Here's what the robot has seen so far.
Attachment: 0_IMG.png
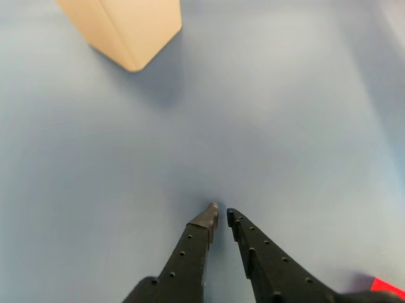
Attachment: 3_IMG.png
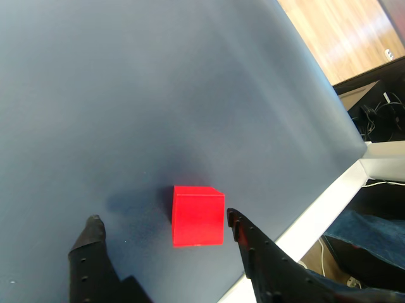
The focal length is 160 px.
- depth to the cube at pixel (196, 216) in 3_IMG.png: 0.108 m
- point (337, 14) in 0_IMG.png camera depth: 0.157 m
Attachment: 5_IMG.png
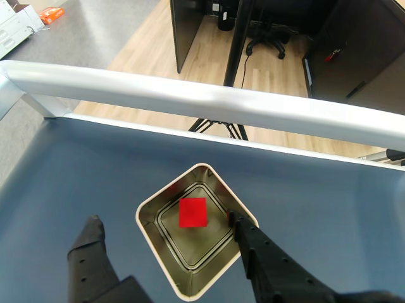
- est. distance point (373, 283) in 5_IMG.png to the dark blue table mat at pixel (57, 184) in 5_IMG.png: 0.405 m
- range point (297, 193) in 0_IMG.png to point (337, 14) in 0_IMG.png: 0.192 m
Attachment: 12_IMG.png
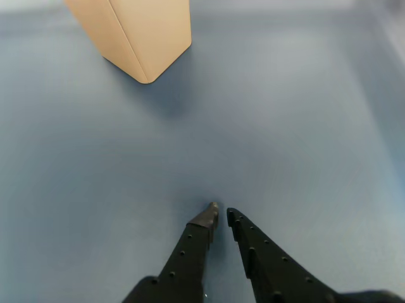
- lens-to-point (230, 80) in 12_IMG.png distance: 0.159 m
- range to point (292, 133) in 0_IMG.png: 0.137 m
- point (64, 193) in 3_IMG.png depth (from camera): 0.121 m
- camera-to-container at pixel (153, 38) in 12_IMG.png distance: 0.131 m
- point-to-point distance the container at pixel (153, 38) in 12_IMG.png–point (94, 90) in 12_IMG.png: 0.083 m
